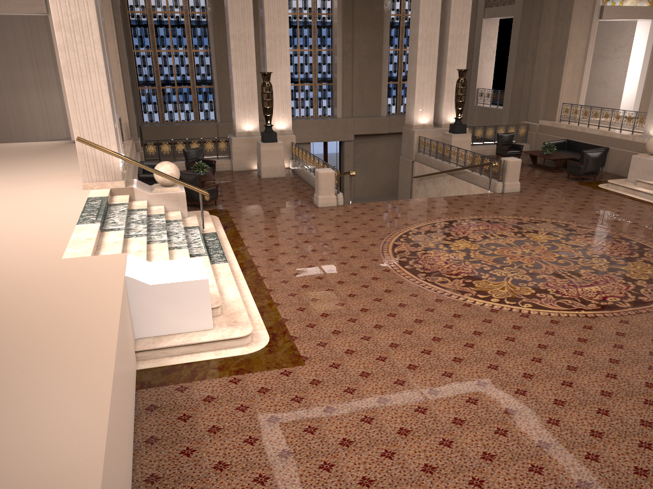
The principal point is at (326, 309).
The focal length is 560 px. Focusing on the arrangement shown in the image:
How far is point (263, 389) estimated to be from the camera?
5957mm

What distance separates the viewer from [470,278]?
886 cm

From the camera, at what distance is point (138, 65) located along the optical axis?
2194cm

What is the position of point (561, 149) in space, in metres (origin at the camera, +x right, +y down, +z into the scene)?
(7.42, -5.03, 17.74)

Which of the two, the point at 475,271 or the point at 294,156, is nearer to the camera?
the point at 475,271

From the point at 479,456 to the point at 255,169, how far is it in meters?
13.9

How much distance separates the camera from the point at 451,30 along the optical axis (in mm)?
17493

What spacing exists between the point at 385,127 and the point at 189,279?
787 inches

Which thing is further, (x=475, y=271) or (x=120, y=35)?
(x=120, y=35)

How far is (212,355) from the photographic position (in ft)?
21.7

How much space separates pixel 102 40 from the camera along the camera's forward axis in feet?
32.4

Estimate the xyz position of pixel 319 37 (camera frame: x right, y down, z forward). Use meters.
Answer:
(-0.31, -11.32, 23.37)

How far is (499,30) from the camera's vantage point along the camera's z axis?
25397 mm

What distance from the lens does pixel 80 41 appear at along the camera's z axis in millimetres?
9472

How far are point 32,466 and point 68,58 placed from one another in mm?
8433

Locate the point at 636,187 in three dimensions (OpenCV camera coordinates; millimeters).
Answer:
(7713, -3029, 13997)

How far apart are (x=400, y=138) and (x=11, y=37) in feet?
52.2

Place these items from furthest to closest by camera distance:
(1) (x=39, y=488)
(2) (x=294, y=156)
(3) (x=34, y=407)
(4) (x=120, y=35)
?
(2) (x=294, y=156) → (4) (x=120, y=35) → (3) (x=34, y=407) → (1) (x=39, y=488)

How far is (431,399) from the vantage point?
5.76 meters

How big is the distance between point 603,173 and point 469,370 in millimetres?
12878

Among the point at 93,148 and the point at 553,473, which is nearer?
the point at 553,473

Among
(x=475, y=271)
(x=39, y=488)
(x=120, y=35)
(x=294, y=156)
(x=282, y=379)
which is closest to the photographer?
(x=39, y=488)

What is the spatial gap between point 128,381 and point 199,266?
2.08 metres
